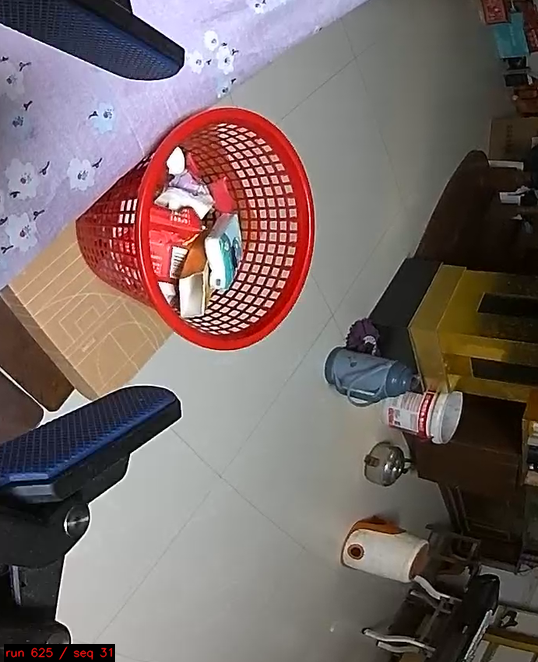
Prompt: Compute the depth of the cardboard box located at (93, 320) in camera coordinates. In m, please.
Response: 0.51

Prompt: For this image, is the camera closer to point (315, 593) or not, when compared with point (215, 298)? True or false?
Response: false

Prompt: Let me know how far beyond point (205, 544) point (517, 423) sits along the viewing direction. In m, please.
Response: 0.66

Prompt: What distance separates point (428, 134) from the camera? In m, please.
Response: 2.45

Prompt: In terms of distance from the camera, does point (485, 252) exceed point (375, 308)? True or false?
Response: true

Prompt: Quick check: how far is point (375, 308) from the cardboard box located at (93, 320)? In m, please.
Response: 1.85

